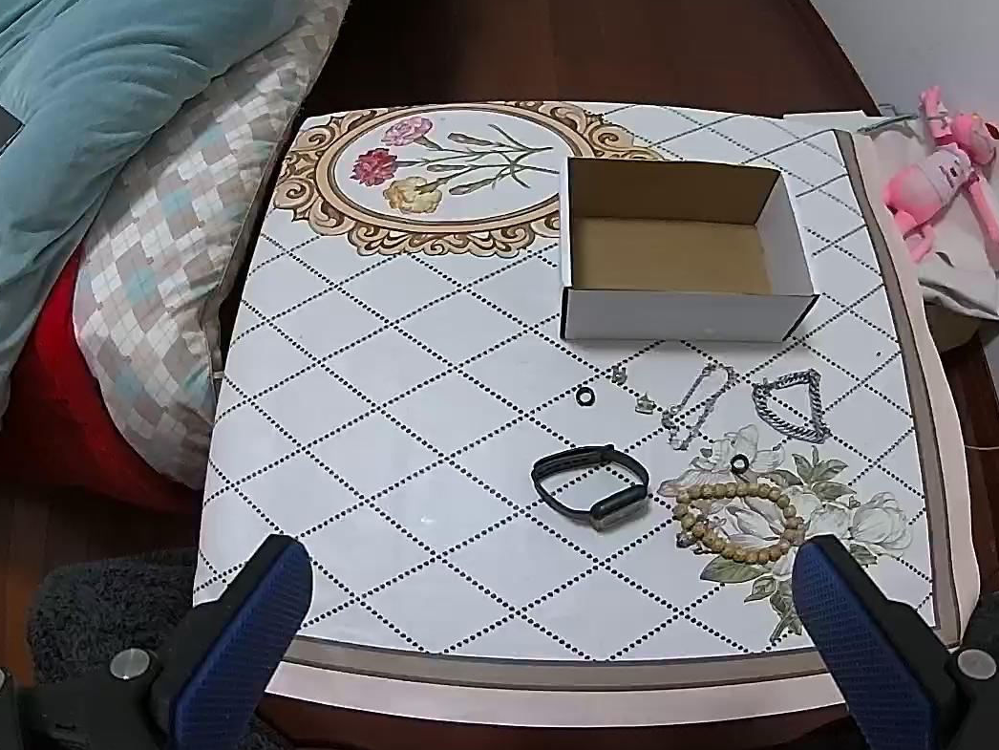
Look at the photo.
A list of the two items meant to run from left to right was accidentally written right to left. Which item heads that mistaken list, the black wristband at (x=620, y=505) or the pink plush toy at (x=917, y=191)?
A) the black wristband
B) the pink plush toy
B)

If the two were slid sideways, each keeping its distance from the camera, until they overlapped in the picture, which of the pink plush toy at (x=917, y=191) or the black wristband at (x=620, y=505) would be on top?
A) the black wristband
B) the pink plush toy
A)

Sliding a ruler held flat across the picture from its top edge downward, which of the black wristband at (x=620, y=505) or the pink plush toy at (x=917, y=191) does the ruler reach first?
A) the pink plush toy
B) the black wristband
A)

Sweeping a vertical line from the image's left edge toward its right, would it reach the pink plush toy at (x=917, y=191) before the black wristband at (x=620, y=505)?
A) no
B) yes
A)

